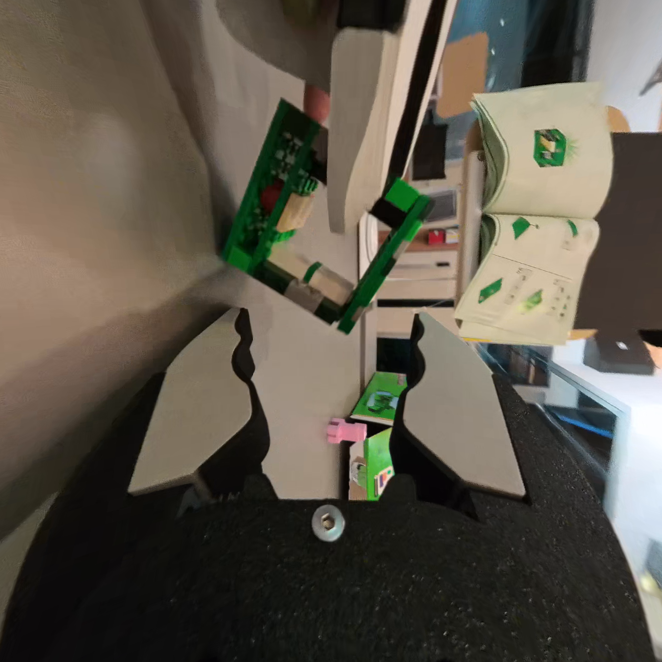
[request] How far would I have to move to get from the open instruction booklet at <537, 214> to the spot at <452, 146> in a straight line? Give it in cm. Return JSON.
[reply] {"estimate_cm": 398.7}
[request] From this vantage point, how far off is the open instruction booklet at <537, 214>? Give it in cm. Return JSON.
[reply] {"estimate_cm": 40.6}
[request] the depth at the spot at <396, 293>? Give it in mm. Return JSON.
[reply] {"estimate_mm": 3875}
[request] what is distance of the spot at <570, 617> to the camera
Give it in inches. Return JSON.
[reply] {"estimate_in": 1.6}
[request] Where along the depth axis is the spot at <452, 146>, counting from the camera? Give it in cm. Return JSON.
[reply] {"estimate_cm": 351.6}
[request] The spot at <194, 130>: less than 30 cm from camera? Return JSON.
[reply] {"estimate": true}
